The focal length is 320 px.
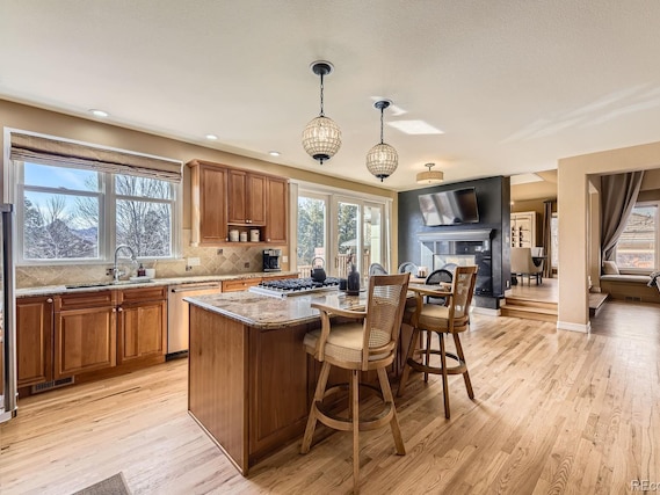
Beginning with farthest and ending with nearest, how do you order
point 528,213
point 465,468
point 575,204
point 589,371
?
point 528,213 → point 575,204 → point 589,371 → point 465,468

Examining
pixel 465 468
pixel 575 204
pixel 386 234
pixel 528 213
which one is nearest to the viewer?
pixel 465 468

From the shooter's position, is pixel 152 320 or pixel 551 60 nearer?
pixel 551 60

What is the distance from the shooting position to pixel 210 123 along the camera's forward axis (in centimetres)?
354

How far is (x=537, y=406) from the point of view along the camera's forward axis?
2.54 m

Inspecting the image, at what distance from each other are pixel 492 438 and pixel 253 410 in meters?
1.60

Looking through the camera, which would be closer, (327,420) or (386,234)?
(327,420)

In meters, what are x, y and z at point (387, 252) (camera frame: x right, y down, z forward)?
(1.33, 0.10, 7.26)

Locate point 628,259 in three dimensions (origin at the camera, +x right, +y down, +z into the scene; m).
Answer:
(7.27, 0.28, 7.65)

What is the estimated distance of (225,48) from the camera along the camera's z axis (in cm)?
218

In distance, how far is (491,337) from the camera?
4.42 meters

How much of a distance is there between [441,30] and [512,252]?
6.98 metres

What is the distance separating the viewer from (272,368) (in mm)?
1953

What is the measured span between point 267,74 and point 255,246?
8.79 ft

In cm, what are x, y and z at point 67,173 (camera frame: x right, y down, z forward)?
(-273, -77, 335)

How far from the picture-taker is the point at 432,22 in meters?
1.89

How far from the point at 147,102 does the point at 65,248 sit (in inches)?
68.9

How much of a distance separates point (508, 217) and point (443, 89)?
4.28 metres

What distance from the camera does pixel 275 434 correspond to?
6.54 feet

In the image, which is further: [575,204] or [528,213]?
[528,213]

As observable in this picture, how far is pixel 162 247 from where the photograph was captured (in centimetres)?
401

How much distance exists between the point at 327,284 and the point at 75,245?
2745 mm

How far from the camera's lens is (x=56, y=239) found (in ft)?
10.8
